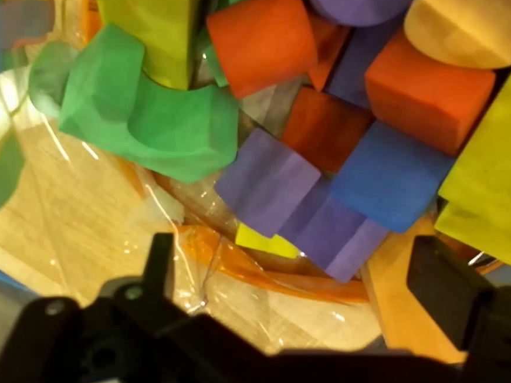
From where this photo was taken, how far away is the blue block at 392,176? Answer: 17.8 centimeters
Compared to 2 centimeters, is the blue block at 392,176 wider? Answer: yes
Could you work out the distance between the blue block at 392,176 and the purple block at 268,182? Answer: 5.1 centimeters
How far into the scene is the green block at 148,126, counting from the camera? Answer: 19.7 centimeters
